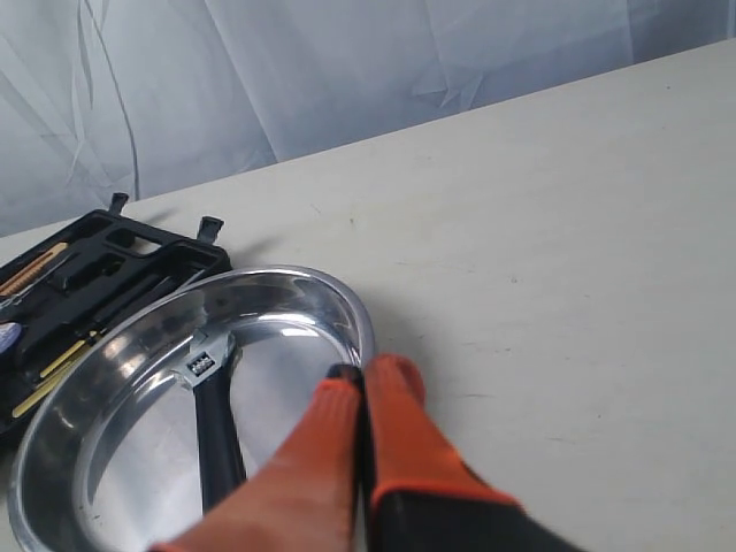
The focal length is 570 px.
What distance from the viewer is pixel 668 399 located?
29.6 cm

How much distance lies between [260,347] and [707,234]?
0.320 metres

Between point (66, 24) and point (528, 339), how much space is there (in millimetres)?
655

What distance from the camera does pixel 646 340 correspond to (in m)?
0.329

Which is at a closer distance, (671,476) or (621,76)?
(671,476)

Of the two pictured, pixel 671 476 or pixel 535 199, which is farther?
pixel 535 199

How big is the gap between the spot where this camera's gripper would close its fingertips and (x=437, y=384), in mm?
238

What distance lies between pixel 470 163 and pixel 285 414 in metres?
0.309

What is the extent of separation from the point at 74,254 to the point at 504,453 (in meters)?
0.468

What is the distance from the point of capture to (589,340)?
34.2cm

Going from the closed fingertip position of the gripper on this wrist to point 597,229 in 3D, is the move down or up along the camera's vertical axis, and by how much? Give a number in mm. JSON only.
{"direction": "up", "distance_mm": 49}

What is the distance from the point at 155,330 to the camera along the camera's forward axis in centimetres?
43.9

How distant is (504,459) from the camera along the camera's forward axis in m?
0.296

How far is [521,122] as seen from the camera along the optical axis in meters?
0.587

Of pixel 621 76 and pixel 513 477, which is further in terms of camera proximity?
pixel 621 76

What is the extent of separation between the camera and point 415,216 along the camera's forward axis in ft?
1.659

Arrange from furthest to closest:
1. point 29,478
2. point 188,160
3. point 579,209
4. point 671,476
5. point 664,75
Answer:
point 188,160 → point 664,75 → point 579,209 → point 29,478 → point 671,476

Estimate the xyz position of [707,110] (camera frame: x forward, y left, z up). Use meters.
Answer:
(0.499, -0.298, 0.124)

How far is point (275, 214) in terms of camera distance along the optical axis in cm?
58.8

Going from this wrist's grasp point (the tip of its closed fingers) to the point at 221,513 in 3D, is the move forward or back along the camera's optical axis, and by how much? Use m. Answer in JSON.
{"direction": "back", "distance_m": 0.054}

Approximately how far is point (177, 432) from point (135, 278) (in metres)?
0.181

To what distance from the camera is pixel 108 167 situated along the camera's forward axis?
0.781 meters

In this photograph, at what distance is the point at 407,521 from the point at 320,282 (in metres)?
0.332

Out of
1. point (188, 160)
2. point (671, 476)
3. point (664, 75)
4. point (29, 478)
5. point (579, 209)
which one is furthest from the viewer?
point (188, 160)

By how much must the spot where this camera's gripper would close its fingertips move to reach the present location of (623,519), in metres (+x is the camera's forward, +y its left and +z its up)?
(0.137, -0.116, -0.088)

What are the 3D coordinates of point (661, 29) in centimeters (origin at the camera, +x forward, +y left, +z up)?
(63.1, -32.6, 24.7)

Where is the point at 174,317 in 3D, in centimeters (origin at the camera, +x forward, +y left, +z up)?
(44.2, 14.9, -5.0)
